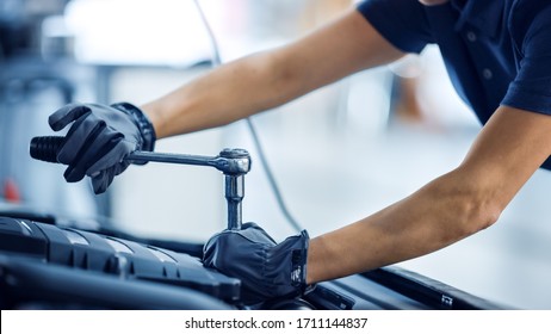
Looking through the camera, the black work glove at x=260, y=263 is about 1.29 m away.
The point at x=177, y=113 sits 1.62 m from the camera.
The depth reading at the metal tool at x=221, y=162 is 1.27 m.
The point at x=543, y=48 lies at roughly 1.34 m from the camera.
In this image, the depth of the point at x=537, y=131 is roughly 1.32 m.
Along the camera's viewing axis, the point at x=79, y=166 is 1.38 m out.
